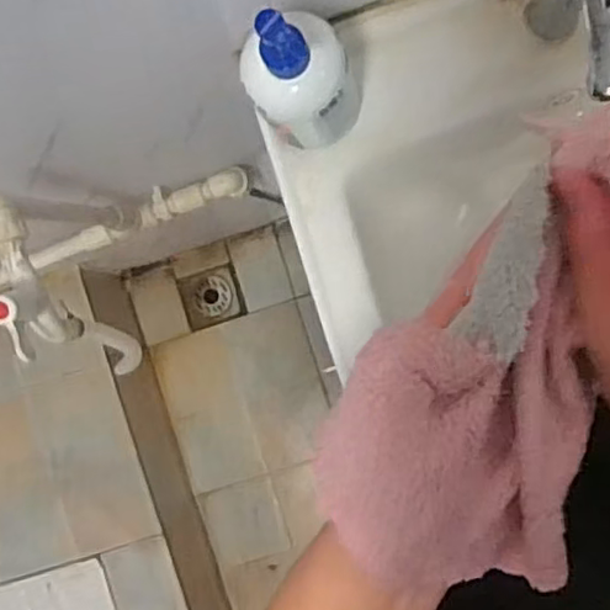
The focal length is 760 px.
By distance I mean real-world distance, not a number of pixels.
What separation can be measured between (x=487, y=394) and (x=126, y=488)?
110.3cm

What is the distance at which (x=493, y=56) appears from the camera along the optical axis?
629mm

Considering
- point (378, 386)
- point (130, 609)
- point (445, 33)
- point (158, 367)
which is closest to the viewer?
point (378, 386)

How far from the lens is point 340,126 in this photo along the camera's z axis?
1.976 ft

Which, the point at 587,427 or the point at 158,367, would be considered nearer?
the point at 587,427

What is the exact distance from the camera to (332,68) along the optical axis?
0.528 meters

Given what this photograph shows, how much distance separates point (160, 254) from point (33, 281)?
0.720 metres

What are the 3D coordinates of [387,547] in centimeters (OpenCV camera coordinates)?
(2.8, 8.2, 25.3)

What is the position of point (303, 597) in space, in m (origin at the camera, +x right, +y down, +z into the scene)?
(0.000, 0.117, 0.303)

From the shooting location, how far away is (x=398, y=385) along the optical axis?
0.248 meters

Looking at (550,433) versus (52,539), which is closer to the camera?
(550,433)

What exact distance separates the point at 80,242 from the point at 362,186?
0.472 metres

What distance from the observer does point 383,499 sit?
251 mm

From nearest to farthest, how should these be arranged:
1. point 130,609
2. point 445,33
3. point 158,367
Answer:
point 445,33 → point 130,609 → point 158,367

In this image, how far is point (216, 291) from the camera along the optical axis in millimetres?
1455

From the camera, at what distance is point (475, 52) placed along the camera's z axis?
63.0 centimetres

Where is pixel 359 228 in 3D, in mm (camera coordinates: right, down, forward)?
(47, -63, 639)

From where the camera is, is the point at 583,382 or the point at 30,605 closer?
the point at 583,382

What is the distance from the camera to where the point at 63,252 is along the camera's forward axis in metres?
0.960

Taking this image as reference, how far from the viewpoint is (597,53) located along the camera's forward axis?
1.659 ft

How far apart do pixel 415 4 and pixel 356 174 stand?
0.143m

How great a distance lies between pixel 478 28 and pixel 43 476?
1.025 metres

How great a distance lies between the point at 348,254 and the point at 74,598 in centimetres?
95.0
